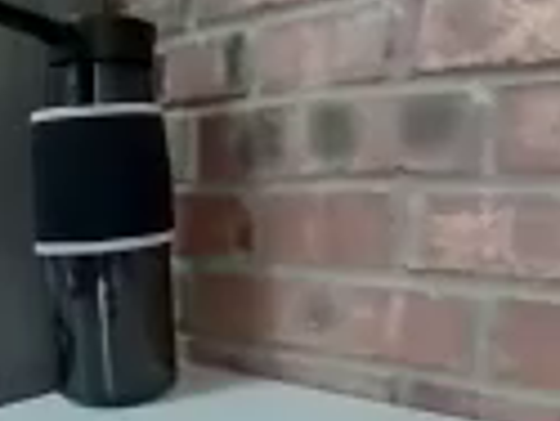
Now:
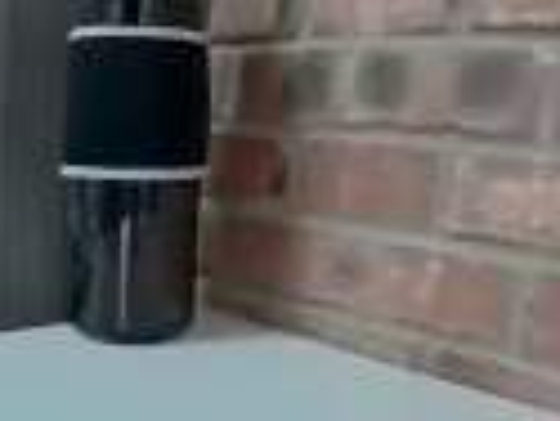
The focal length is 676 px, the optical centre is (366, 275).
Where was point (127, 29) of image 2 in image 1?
[84, 109]
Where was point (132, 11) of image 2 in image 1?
[87, 91]
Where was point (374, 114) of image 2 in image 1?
[327, 164]
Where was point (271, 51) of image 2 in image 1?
[224, 111]
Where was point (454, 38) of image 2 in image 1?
[394, 85]
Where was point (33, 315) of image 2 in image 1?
[24, 388]
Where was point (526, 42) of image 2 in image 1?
[461, 83]
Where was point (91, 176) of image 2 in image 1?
[65, 252]
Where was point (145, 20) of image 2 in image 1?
[100, 98]
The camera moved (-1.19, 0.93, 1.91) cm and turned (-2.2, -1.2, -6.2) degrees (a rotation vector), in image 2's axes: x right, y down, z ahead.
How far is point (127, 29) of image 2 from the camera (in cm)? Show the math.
Same point in image 1: (84, 109)
Lens distortion: too large to triangulate
Estimated depth ≈ 36.6 cm
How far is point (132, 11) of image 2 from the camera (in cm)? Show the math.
Same point in image 1: (87, 91)
Lens distortion: too large to triangulate
Estimated depth ≈ 37.0 cm
